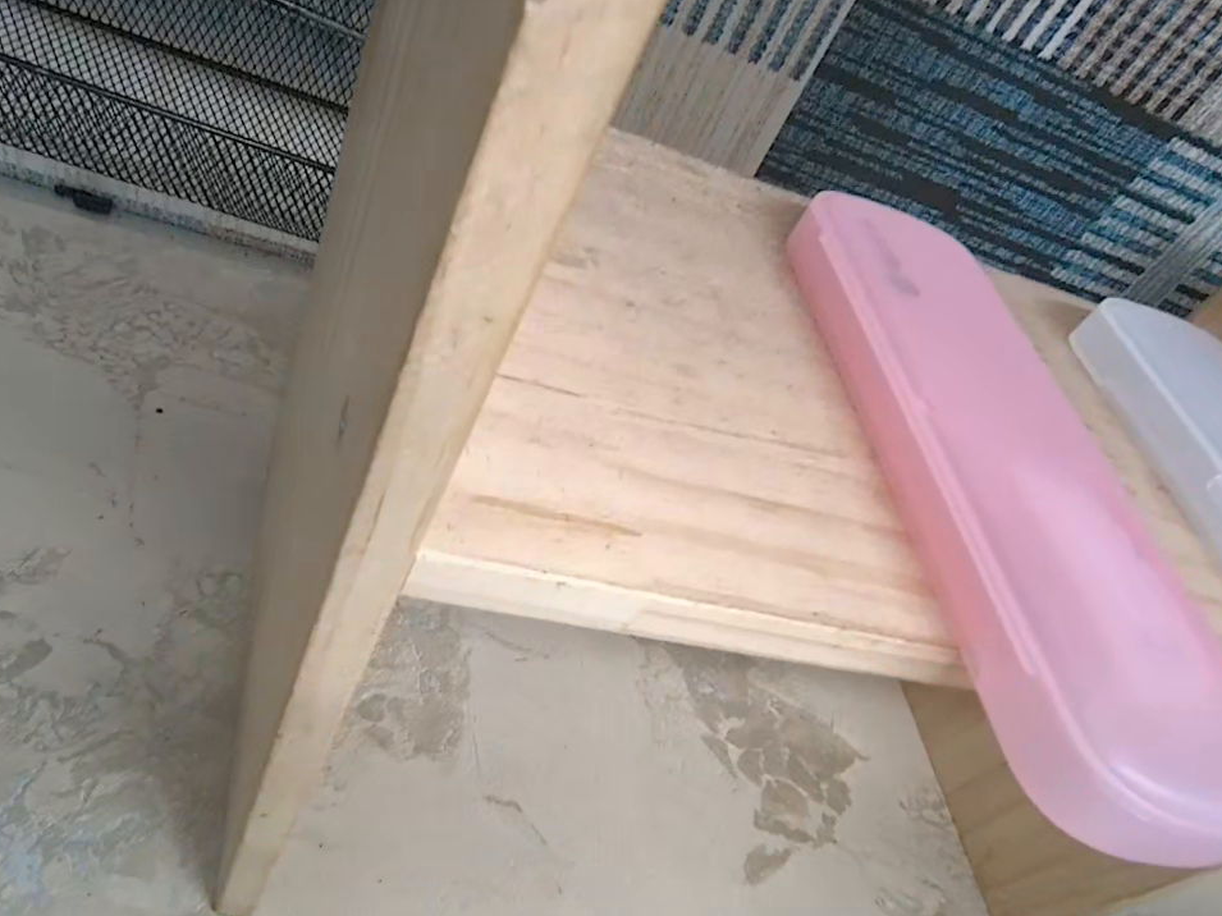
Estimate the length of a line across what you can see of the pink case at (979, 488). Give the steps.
Physical size ≈ 20.7 cm
Opposite edges: (805, 213), (1216, 863)
Size in the image = √((1216 − 805)² + (863 − 213)²) = 769 px
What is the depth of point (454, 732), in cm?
39.2
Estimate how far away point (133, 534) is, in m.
0.395
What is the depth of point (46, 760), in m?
0.324
